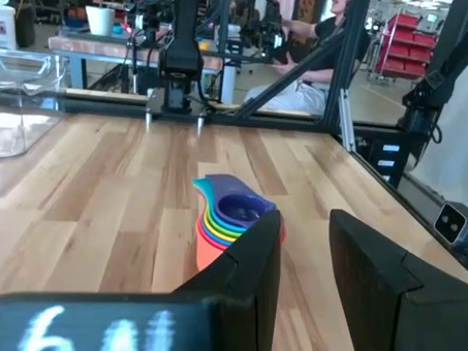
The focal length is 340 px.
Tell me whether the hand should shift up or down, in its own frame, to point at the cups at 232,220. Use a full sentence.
For pointing at the cups at 232,220, the required vertical shift in the tool frame is down.
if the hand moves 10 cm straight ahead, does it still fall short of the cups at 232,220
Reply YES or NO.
YES
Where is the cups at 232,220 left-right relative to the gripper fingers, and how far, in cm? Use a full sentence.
The left/right displacement of the cups at 232,220 relative to the tool tip is 5.1 cm to the left.
